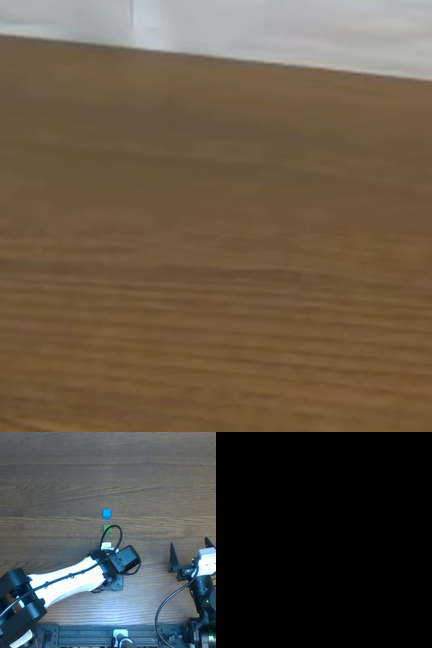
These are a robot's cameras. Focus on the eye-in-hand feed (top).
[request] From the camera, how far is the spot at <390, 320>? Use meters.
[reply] Around 0.388 meters.
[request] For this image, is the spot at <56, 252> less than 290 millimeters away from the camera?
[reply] No.
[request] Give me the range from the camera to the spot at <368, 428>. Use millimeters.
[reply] Around 330 millimeters.
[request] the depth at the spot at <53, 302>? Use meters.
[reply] Around 0.399 meters.
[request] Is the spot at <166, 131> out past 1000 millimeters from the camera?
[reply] No.
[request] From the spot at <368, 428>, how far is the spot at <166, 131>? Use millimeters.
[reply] Around 273 millimeters.
